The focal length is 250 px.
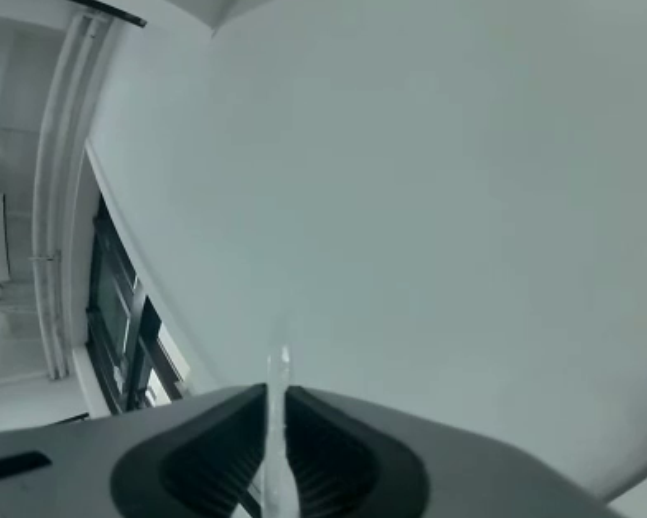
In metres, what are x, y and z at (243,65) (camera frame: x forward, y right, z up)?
(0.656, -0.235, 0.626)

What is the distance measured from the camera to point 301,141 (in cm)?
57.3

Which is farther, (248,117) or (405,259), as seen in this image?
(248,117)

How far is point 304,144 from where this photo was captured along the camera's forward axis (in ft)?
1.87

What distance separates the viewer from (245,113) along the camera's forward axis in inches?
25.87

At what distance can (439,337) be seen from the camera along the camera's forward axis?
449 millimetres

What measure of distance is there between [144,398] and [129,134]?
234.1 centimetres

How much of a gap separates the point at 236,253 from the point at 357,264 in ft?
1.19

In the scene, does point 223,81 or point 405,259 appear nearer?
point 405,259

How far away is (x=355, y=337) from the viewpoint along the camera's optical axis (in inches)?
20.89

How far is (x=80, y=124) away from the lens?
5.675ft

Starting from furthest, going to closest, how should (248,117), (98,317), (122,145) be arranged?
(98,317) → (122,145) → (248,117)

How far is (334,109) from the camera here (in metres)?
0.53

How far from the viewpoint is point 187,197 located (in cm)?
81.1

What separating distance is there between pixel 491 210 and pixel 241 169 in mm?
616

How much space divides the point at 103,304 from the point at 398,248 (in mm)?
4088

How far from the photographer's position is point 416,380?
18.49 inches

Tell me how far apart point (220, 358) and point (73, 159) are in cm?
307.2

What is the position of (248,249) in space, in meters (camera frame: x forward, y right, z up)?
(0.670, -0.207, 0.026)

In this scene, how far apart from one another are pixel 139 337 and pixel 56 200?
2185mm

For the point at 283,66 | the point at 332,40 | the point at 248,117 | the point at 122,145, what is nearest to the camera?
the point at 332,40

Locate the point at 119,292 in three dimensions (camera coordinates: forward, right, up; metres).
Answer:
(1.908, -1.943, -0.328)

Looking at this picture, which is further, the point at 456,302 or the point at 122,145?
the point at 122,145
